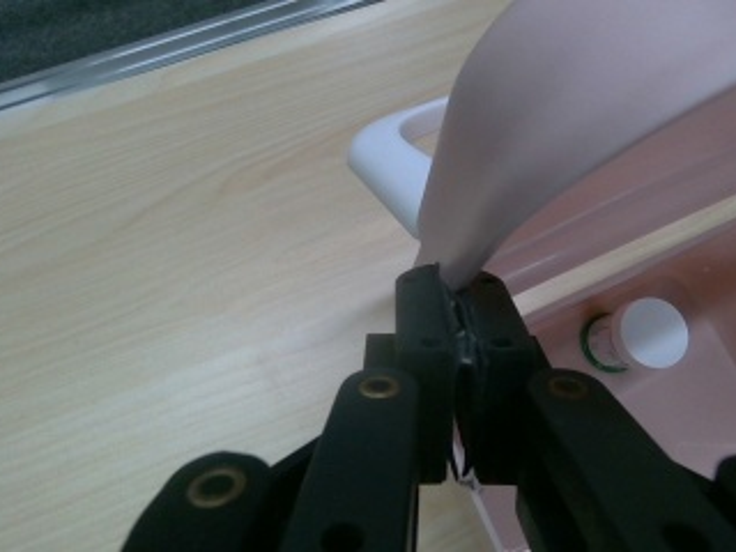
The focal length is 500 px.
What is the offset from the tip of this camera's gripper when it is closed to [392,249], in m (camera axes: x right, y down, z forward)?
(0.001, -0.026, 0.229)

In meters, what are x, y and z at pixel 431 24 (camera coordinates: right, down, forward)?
(0.050, -0.196, 0.386)

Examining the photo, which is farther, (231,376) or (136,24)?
(136,24)

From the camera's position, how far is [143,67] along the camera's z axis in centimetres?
111.1

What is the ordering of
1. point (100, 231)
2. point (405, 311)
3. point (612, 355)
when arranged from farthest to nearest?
1. point (100, 231)
2. point (612, 355)
3. point (405, 311)

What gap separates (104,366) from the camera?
12.71 inches

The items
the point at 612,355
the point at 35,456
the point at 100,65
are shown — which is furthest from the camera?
the point at 100,65

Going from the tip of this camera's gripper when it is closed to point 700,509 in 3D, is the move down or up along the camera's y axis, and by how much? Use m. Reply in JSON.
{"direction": "down", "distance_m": 0.017}

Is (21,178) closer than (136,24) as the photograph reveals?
Yes

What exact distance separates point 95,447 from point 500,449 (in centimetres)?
30.4

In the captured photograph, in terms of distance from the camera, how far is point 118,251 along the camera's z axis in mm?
342

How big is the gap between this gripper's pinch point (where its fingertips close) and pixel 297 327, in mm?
226

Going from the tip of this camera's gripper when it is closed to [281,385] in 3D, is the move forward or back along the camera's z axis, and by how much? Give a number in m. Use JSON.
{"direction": "forward", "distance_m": 0.206}

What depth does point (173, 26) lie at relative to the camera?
113.7cm

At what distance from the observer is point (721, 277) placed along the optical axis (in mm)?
303

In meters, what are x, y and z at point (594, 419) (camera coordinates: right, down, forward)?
(0.030, 0.019, 0.064)

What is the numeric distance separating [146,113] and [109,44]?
94.7 centimetres

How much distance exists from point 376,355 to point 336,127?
303 mm

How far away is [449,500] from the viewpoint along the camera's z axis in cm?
30.0

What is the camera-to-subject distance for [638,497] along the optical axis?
0.051 metres

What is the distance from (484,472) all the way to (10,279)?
14.17 inches

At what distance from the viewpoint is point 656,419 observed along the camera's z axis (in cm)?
30.8

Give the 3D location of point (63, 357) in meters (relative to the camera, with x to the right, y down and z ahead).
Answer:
(-0.191, 0.051, 0.324)

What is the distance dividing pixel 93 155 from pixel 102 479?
21.6cm

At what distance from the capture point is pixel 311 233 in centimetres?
34.5

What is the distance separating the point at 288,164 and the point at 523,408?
31.0 centimetres

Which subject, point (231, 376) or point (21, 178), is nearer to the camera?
point (231, 376)
